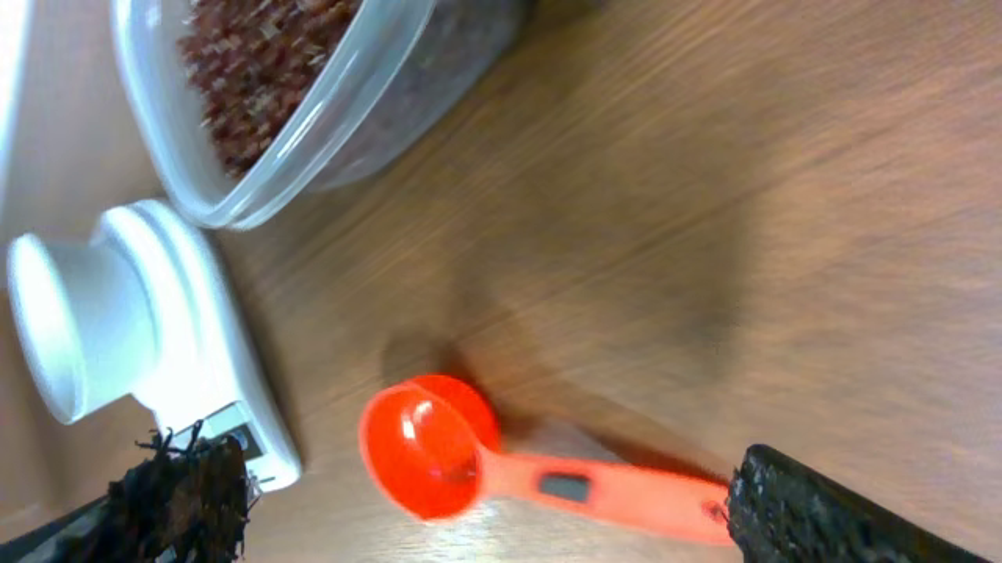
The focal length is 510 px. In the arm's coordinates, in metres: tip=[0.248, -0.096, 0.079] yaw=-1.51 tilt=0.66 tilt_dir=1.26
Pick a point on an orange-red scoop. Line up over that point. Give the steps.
Orange-red scoop: at (436, 463)
Where the gripper would land: (661, 342)
Offset right in the image ~ -0.094 m
Offset up in the image ~ -0.073 m
Image right, in the arm's axes = (cos(yaw), sin(yaw)) = (cos(-1.51), sin(-1.51)) = (0.061, -0.998)
Image up, in the arm's axes = (-sin(yaw), cos(yaw)) = (0.998, 0.061)
Move = offset right * image right + offset up * image up = -0.094 * (0.061, -0.998) + (-0.073) * (0.998, 0.061) = (-0.079, 0.089) m
Goal = tip + move = (0.248, -0.096) + (-0.079, 0.089) = (0.169, -0.007) m
Distance to move = sqrt((-0.079)**2 + 0.089**2) = 0.119 m
Lined up to begin with (within 0.02 m)? 0.119 >= 0.02, so no
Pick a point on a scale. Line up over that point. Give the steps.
Scale: at (127, 315)
Where the gripper would land: (661, 342)
Offset right in the image ~ -0.305 m
Offset up in the image ~ -0.030 m (measured parallel to the ground, though from here the point appears above the landing spot)
Image right, in the arm's axes = (cos(yaw), sin(yaw)) = (cos(-1.51), sin(-1.51)) = (0.061, -0.998)
Image up, in the arm's axes = (-sin(yaw), cos(yaw)) = (0.998, 0.061)
Move = offset right * image right + offset up * image up = -0.305 * (0.061, -0.998) + (-0.030) * (0.998, 0.061) = (-0.049, 0.303) m
Goal = tip + move = (0.248, -0.096) + (-0.049, 0.303) = (0.199, 0.207) m
Distance to move = sqrt((-0.049)**2 + 0.303**2) = 0.307 m
Lined up to begin with (within 0.02 m)? 0.307 >= 0.02, so no
